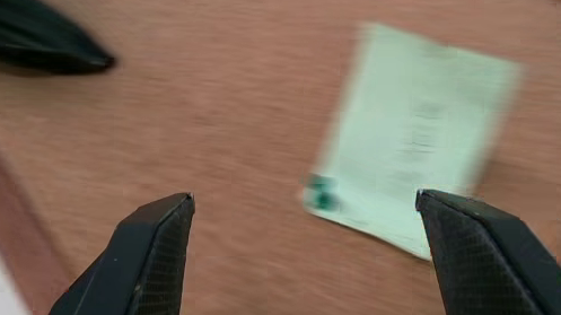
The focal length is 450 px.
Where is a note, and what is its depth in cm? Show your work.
Pixel: (421, 138)
Endpoints: (371, 235), (447, 45)
Size in the image = sqrt((447 - 371)^2 + (235 - 45)^2) = 205 px
Actual size ≈ 7.1 cm
Depth = focal length * actual size / size in the image = 450 * 7.1 / 205 = 15.6 cm
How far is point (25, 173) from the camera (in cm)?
18.2
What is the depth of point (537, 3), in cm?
23.0
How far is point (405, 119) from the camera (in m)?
0.165
